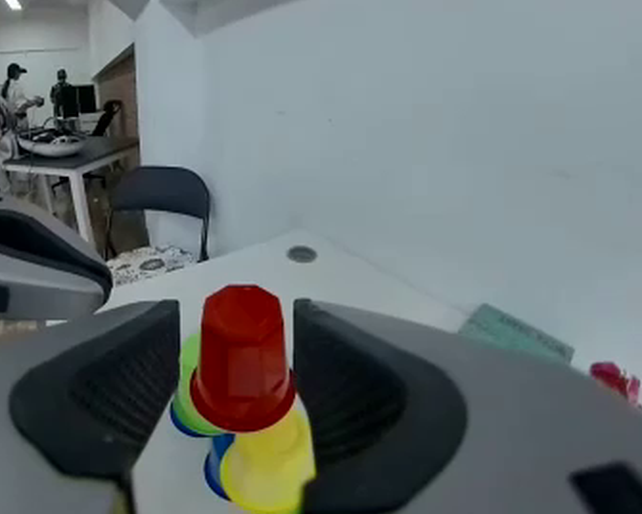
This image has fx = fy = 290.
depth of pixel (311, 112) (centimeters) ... 61.4
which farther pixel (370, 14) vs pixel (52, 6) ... pixel (52, 6)
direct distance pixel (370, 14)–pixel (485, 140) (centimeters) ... 30.1
